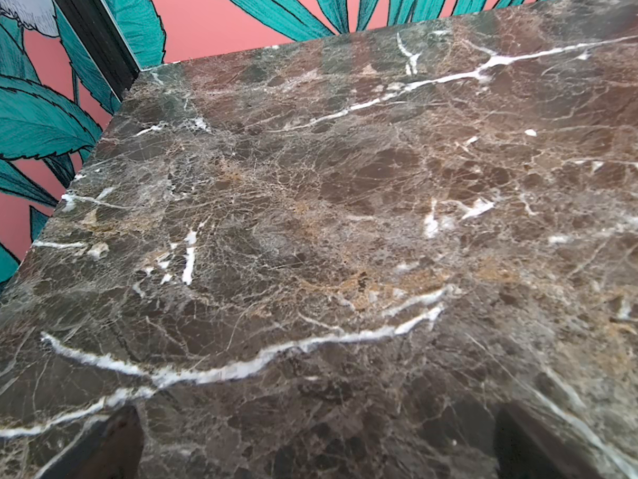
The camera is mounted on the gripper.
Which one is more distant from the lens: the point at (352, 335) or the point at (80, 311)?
the point at (80, 311)

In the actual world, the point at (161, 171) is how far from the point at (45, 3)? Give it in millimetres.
about 227 millimeters

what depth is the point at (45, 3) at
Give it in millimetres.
about 336 millimeters

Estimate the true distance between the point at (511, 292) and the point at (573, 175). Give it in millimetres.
about 86 millimeters

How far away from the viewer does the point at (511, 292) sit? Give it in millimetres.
about 174 millimeters

